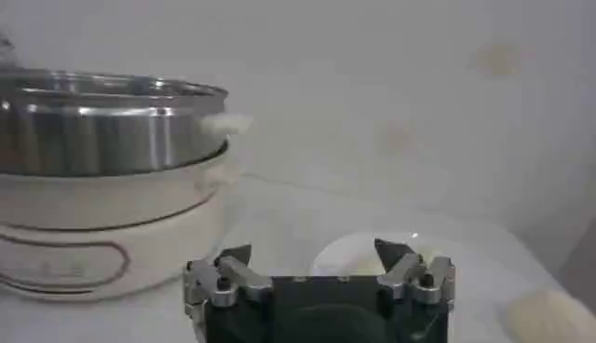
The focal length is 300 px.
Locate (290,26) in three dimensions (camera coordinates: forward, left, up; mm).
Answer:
(639, 21, 315)

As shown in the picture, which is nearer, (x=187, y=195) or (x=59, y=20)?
(x=187, y=195)

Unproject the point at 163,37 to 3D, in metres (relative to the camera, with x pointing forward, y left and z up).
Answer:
(0.717, 0.326, 0.328)

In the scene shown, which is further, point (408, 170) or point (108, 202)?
point (408, 170)

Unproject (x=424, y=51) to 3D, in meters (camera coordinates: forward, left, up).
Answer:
(0.594, -0.244, 0.244)

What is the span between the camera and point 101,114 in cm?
26.3

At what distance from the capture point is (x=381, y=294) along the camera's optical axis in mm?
122

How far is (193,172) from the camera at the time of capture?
333 millimetres

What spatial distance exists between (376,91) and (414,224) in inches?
11.03

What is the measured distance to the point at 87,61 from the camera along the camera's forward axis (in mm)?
775

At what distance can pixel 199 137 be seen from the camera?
1.090 ft

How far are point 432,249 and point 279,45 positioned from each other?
1.665 feet

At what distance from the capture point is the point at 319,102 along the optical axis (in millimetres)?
671

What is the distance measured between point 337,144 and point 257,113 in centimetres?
20.2

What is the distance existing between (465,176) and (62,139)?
68.2 centimetres

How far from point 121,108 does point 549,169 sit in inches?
29.50

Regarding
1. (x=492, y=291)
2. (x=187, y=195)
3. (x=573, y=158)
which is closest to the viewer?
(x=187, y=195)

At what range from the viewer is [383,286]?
0.125m

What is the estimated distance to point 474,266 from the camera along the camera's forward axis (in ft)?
1.523

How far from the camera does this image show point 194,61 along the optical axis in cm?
71.7

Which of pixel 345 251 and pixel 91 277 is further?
pixel 345 251

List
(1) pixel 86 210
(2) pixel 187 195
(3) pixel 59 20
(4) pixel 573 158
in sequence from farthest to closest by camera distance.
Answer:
(3) pixel 59 20 → (4) pixel 573 158 → (2) pixel 187 195 → (1) pixel 86 210

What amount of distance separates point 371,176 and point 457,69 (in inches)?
10.89
